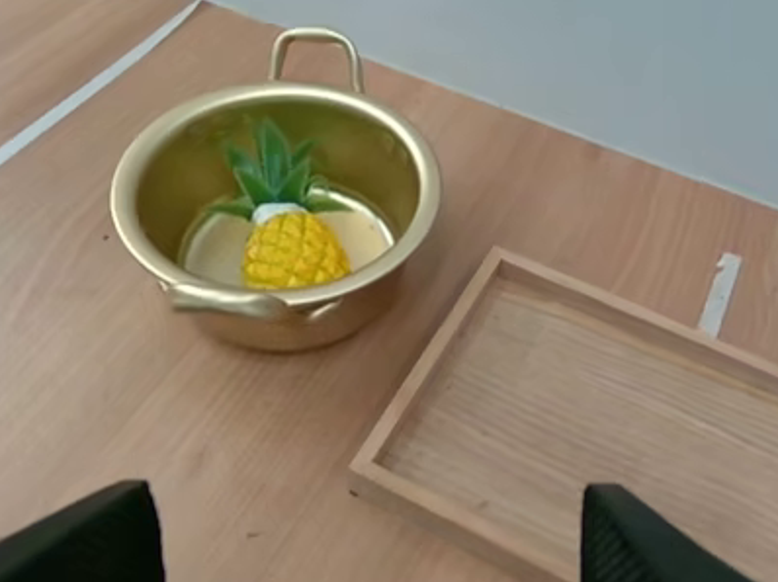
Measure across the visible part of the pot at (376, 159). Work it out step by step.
Actual size ≈ 15.9 cm
Opposite edges: (203, 97), (368, 320)
Size in pixels = √((368 − 203)² + (320 − 97)²) = 277 px
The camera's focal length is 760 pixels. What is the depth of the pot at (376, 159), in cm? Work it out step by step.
Depth = focal length × actual size / size in pixels = 760 × 15.9 / 277 = 43.6 cm
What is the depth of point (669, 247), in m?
0.479
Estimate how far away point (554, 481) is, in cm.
36.6
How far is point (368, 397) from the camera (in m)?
0.396
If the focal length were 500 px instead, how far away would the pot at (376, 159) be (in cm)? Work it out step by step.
Depth = focal length × actual size / size in pixels = 500 × 15.9 / 277 = 28.7 cm
